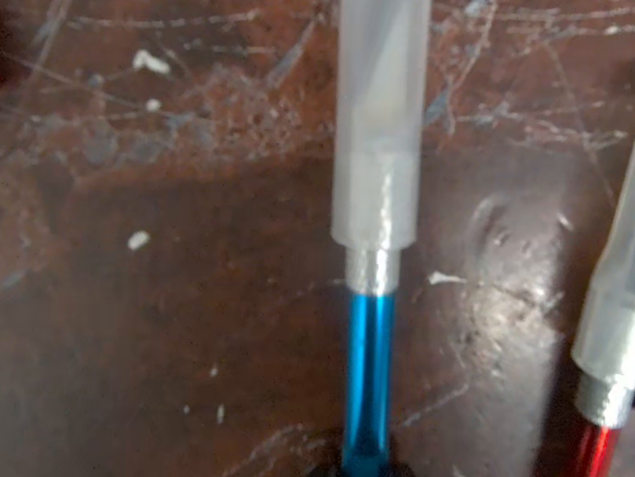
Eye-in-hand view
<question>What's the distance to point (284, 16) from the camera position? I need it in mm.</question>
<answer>Approximately 75 millimetres</answer>
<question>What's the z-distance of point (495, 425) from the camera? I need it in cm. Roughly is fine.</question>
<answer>Approximately 10 centimetres</answer>
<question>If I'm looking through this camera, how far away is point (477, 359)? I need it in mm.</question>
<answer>Approximately 92 millimetres</answer>
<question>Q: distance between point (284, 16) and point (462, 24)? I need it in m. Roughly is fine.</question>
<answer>Approximately 0.03 metres</answer>
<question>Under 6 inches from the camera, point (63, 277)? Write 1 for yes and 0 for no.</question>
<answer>1</answer>
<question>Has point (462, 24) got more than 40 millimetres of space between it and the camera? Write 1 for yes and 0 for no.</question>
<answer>1</answer>
